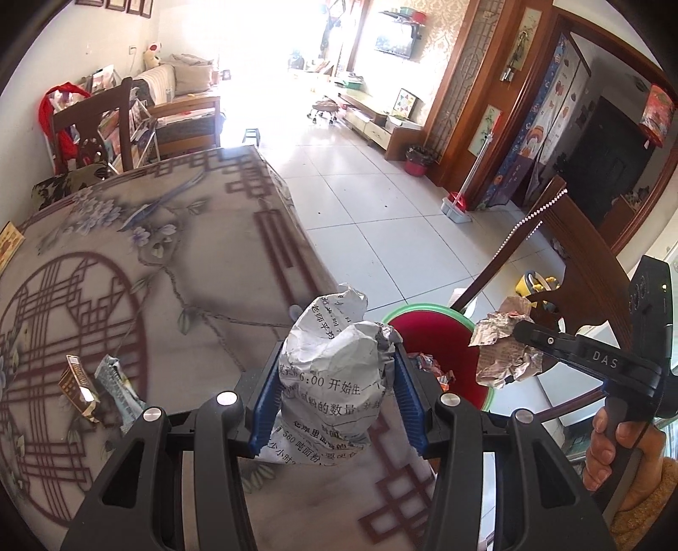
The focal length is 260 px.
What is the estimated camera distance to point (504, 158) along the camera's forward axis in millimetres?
1634

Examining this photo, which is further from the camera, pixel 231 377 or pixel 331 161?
pixel 331 161

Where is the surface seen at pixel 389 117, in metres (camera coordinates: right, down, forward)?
(0.492, -1.638, 2.128)

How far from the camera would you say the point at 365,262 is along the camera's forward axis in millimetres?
1407

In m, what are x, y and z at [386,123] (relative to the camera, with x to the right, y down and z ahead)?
(0.469, -1.610, 2.209)

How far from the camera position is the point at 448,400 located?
7.3 cm

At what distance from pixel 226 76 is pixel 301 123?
8.738ft

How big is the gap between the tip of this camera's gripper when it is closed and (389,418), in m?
0.160

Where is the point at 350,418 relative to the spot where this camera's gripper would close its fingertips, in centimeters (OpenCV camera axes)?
(0.5, 1.5, -4.1)

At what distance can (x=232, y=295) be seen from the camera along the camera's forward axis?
0.293m

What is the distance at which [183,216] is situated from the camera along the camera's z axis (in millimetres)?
354

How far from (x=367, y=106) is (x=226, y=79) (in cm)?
321.0

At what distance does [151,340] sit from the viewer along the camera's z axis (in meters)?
0.234

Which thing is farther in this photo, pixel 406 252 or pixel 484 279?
pixel 406 252

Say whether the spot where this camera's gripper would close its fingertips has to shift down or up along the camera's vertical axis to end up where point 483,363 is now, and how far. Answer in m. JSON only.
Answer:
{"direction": "down", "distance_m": 0.036}

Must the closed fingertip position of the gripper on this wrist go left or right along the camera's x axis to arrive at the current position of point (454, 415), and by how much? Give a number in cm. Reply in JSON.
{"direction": "right", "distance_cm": 3.5}

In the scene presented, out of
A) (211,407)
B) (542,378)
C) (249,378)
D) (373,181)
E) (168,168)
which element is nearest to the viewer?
(211,407)

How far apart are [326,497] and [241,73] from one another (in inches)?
211.77

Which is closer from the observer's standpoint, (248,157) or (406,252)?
(248,157)

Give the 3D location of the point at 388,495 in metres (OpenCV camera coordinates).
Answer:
(0.048, 0.203, 0.190)

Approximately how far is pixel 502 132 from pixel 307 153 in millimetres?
1649

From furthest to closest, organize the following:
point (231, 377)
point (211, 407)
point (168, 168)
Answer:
point (168, 168) → point (231, 377) → point (211, 407)

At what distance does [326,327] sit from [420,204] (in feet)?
6.654

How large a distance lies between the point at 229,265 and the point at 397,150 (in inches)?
94.99

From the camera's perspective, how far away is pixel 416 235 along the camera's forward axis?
5.425 ft

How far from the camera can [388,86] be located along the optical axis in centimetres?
236.7

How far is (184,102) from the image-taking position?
1.284 meters
